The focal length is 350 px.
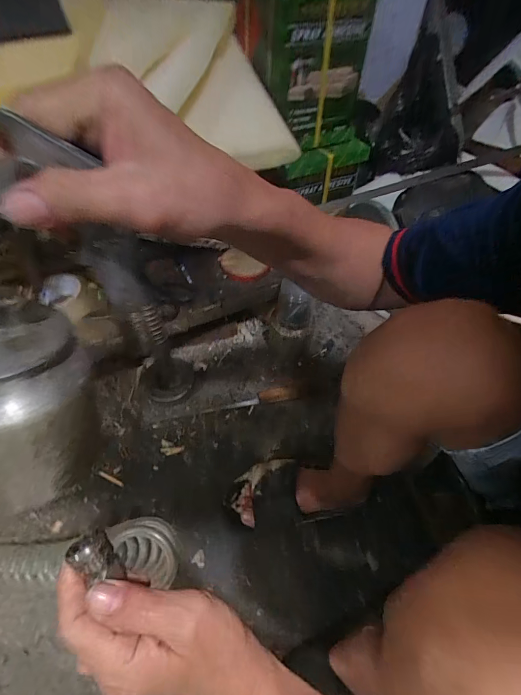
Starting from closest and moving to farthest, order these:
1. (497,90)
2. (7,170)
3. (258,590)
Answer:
(7,170) < (258,590) < (497,90)

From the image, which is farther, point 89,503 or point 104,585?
point 89,503

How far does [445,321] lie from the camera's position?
0.781 feet

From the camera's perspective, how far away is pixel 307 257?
0.274m

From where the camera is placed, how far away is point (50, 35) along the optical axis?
453mm

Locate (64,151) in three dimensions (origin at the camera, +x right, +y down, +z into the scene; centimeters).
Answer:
(-9.3, -9.3, 16.4)

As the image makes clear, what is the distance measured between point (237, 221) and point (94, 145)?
0.077 m

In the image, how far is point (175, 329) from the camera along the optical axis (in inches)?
27.32

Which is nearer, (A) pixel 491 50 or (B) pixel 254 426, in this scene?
(B) pixel 254 426

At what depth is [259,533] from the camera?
60.0cm

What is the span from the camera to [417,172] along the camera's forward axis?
103.5 centimetres

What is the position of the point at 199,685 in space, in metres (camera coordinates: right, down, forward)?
(-0.034, 0.190, 0.194)

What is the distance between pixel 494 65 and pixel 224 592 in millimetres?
1496

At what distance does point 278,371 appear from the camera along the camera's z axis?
79.9cm

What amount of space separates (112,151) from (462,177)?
2.884 ft

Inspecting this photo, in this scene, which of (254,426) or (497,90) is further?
(497,90)

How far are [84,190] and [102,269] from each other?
53 mm

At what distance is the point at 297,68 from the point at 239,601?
3.340 feet

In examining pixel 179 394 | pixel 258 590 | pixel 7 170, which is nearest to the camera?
pixel 7 170

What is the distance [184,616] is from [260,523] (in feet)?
1.432

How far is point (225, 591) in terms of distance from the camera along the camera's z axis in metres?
0.556

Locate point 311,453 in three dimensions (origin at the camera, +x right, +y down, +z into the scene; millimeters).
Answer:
(103, 214, 699)

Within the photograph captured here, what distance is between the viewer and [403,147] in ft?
3.424
